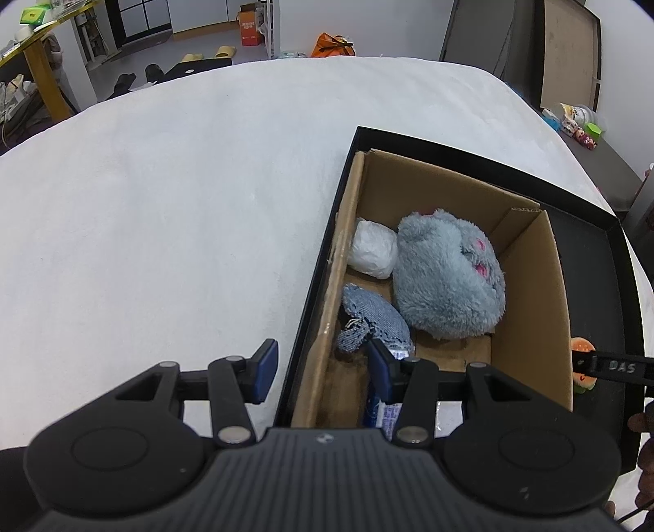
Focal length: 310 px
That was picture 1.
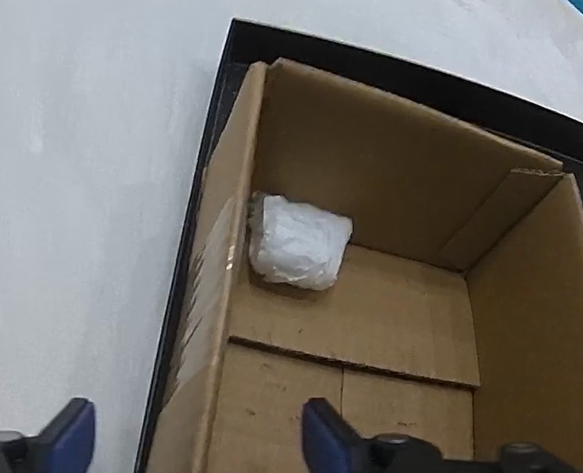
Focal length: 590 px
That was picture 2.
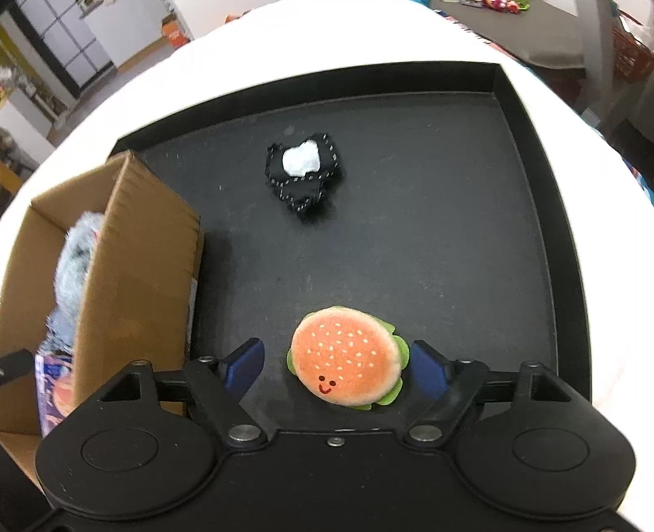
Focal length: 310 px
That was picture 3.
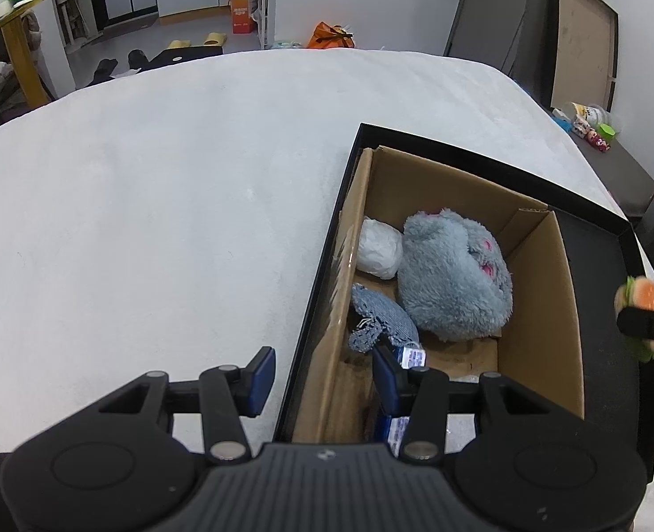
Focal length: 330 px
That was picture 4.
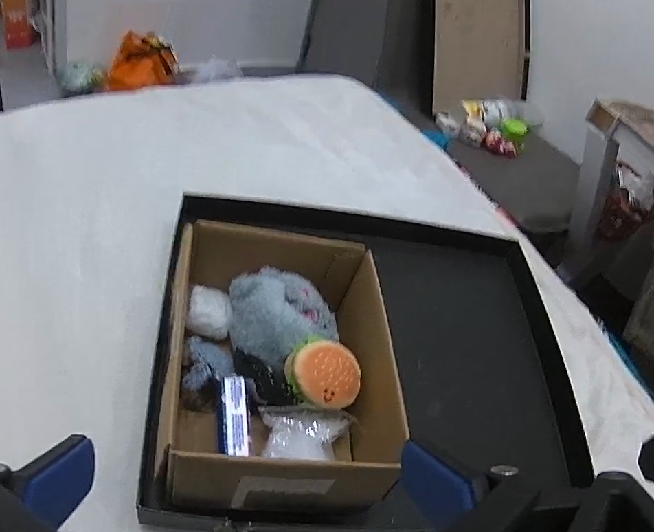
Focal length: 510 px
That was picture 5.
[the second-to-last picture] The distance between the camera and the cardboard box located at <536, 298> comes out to 20.0 centimetres.
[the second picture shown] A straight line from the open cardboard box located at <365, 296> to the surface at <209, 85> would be 16.8 centimetres long.
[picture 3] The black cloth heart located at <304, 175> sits 20.2 centimetres from the camera.
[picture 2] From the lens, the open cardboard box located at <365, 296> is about 27.5 centimetres away.
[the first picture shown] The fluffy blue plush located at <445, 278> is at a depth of 17.4 centimetres.
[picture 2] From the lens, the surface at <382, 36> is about 43.8 centimetres away.
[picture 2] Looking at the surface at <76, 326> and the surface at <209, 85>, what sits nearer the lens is the surface at <76, 326>.
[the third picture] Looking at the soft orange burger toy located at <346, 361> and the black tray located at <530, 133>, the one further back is the black tray.
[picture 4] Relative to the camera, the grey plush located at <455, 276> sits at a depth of 18.8 centimetres.
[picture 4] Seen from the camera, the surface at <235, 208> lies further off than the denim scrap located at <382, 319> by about 10.5 centimetres.
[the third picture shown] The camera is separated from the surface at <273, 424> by 16.0 centimetres.
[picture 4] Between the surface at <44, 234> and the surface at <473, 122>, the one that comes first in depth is the surface at <44, 234>.
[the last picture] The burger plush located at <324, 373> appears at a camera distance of 34.8 centimetres.
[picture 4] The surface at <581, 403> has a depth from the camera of 13.0 centimetres.
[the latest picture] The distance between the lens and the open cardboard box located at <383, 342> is 36.3 centimetres.
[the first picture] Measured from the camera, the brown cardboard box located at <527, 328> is 17.7 centimetres away.
